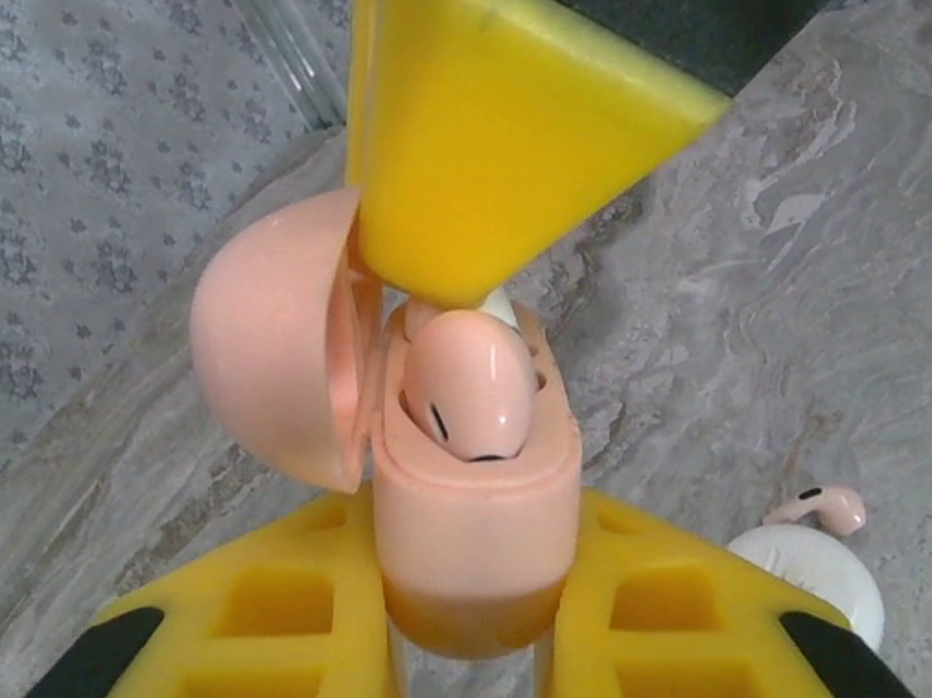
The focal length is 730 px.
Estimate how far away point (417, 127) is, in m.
0.068
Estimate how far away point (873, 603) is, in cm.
20.8
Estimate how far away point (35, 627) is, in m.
0.368
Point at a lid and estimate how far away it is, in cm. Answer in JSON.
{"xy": [284, 310], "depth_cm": 6.5}
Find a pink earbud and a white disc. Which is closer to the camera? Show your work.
Pink earbud: at (468, 365), depth ≈ 6.6 cm
White disc: at (800, 555), depth ≈ 22.2 cm
Compare the depths: 6.6 < 22.2
Closer to the camera: pink earbud
